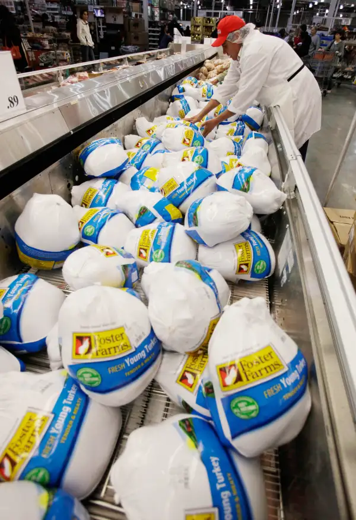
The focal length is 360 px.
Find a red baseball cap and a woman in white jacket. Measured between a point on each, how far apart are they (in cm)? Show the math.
Red baseball cap: at (227, 28), depth: about 216.0 cm
Woman in white jacket: at (265, 81), depth: about 236.0 cm
Gap across the image: about 35.0 cm
Depth gap = 236.0 - 216.0 = 20.0 cm
Straight-line distance = sqrt(gap across the image^2 + depth gap^2) = sqrt(35.0^2 + 20.0^2) = 40.3 cm
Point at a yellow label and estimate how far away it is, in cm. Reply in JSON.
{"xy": [250, 369], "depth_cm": 84.4}
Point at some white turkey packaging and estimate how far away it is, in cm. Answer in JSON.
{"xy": [256, 381], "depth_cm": 83.3}
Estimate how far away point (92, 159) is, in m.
1.594
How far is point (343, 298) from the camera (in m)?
0.797
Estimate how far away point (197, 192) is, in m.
1.517
